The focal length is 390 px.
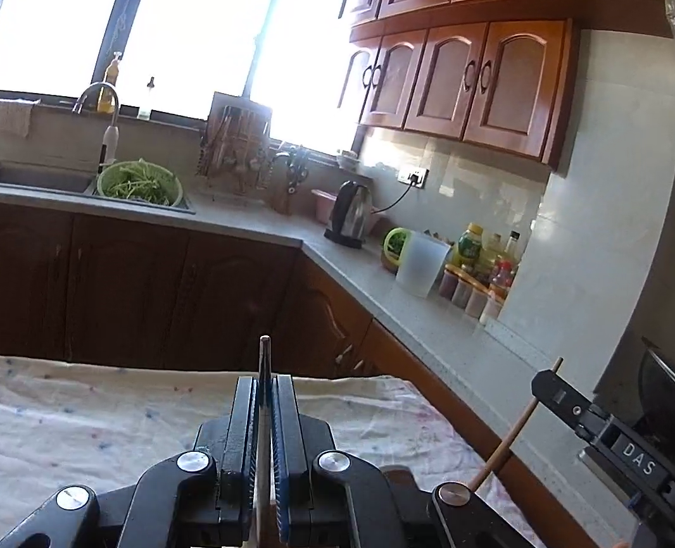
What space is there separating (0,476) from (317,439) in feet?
1.103

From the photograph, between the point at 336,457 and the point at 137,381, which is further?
the point at 137,381

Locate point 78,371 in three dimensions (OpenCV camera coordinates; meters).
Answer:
(-0.292, 0.113, 0.367)

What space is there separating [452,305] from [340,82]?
3.425 ft

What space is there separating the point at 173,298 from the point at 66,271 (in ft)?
1.098

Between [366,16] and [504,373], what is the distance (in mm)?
1222

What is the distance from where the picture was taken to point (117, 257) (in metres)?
0.967

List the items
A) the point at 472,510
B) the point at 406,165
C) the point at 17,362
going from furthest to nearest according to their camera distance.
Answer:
1. the point at 406,165
2. the point at 17,362
3. the point at 472,510

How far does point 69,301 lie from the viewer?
937 millimetres

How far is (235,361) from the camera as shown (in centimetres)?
127.3

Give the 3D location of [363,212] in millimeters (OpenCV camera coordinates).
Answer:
(96, -215, 1381)

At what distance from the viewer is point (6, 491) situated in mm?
202

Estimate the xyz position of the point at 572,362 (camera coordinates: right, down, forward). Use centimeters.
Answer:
(54.1, 18.6, 75.1)

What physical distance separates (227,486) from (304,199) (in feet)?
5.295

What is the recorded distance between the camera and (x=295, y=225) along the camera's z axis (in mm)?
1381

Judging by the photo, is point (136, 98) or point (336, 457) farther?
point (136, 98)

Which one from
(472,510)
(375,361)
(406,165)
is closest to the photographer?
(472,510)

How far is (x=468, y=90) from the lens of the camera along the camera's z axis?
0.962 metres

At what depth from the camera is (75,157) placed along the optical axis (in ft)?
3.942

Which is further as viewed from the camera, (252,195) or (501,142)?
(252,195)

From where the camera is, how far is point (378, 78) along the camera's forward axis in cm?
130.8

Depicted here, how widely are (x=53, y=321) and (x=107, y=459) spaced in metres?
0.883

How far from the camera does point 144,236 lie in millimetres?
983
